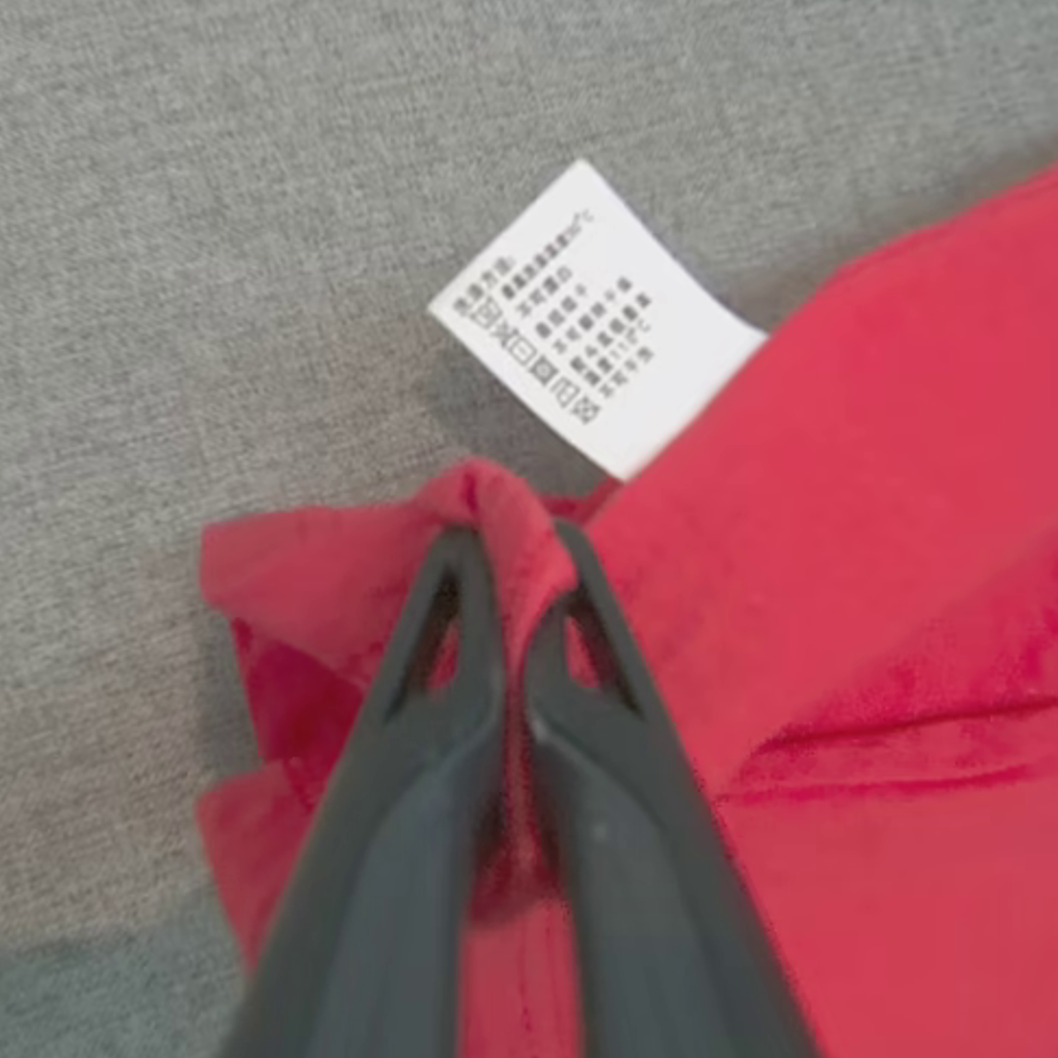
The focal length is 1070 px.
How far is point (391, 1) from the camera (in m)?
0.171
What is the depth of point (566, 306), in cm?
13.0
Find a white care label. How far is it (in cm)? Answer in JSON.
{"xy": [581, 313], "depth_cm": 13.1}
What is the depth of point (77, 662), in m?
0.149
